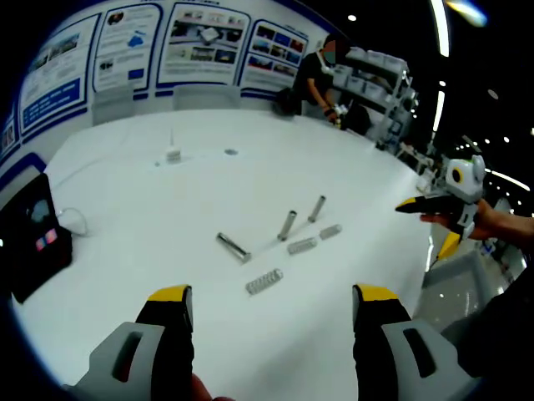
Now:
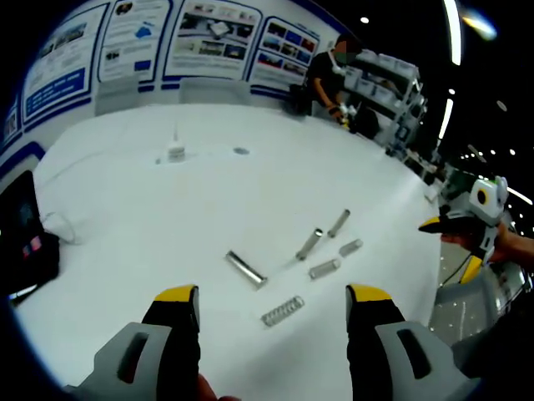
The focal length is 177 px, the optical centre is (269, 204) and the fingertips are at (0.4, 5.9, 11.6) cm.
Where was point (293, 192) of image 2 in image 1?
[278, 185]
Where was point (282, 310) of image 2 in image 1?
[263, 280]
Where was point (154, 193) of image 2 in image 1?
[155, 191]
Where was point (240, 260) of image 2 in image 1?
[228, 241]
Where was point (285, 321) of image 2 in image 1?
[266, 290]
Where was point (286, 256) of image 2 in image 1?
[269, 237]
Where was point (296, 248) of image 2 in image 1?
[278, 230]
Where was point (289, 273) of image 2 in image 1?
[271, 251]
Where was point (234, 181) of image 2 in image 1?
[226, 178]
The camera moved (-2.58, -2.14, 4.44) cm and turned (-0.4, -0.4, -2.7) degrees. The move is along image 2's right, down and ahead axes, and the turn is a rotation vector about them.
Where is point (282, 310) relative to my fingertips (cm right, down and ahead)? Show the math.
Same point in image 1: (263, 280)
Lens distortion: too large to triangulate
Estimated depth ≈ 17.9 cm
Right of the camera ≈ 1.5 cm
Down from the camera ≈ 12.2 cm
Offset = (right, down, depth) − fingertips = (1.5, 12.2, 17.9) − (0.4, 5.9, 11.6) = (1.1, 6.3, 6.3) cm
Is that point where the fingertips would close? no
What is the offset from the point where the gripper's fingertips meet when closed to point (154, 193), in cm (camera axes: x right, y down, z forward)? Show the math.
Same point in image 1: (155, 191)
Lens distortion: too large to triangulate
Estimated depth ≈ 25.4 cm
Right of the camera ≈ -19.4 cm
Down from the camera ≈ -1.9 cm
Offset = (right, down, depth) − fingertips = (-19.4, -1.9, 25.4) − (0.4, 5.9, 11.6) = (-19.8, -7.8, 13.8) cm
Is that point where the fingertips would close? no
